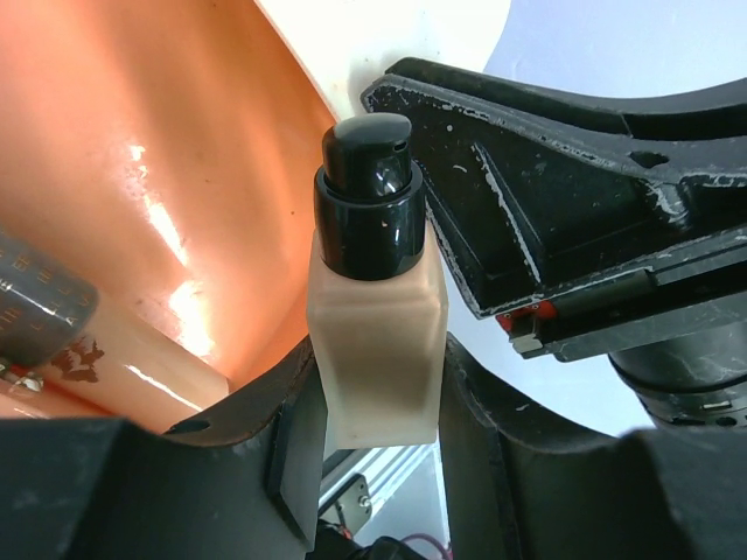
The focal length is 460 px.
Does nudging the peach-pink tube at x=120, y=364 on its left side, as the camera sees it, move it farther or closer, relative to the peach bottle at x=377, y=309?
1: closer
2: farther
1
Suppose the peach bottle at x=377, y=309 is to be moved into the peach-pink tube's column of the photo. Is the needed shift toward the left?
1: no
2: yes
2
